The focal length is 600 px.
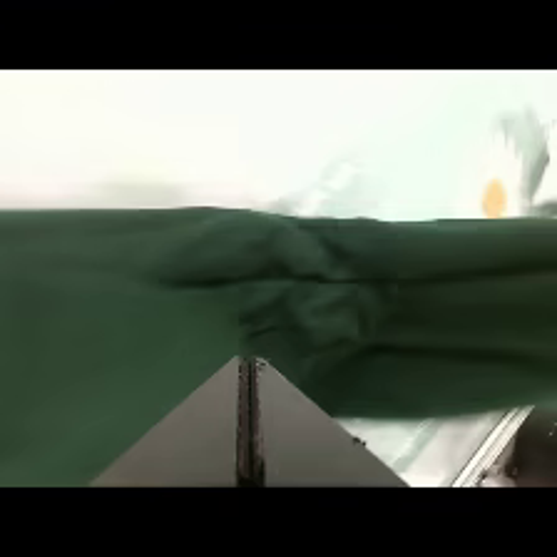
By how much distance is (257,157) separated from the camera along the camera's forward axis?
39.6 cm

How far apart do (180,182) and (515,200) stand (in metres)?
0.352

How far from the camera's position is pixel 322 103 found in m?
0.418

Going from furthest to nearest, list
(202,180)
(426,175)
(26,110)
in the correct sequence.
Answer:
(426,175)
(202,180)
(26,110)

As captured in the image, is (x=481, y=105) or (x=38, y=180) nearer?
(x=38, y=180)

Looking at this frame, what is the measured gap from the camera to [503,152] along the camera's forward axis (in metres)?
0.544

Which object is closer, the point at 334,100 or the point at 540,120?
the point at 334,100

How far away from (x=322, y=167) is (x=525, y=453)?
1.207ft

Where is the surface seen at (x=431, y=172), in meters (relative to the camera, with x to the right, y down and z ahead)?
(0.141, -0.095, 0.489)

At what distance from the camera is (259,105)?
391 millimetres

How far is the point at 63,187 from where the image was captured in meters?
0.327

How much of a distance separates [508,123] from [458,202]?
0.099 metres

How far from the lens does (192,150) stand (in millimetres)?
369

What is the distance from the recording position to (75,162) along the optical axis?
1.079 ft

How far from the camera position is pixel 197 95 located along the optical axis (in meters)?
0.365

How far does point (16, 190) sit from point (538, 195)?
0.486 metres

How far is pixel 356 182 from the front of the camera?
443 mm

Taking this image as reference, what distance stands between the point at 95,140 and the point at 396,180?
0.239 metres

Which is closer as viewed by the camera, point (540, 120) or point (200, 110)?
point (200, 110)

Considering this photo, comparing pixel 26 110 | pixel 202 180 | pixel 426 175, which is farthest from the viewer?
pixel 426 175

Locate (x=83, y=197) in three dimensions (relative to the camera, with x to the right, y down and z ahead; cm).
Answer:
(-9.8, -5.1, 33.4)

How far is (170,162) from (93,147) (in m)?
0.048

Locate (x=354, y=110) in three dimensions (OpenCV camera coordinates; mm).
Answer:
(69, -130, 435)
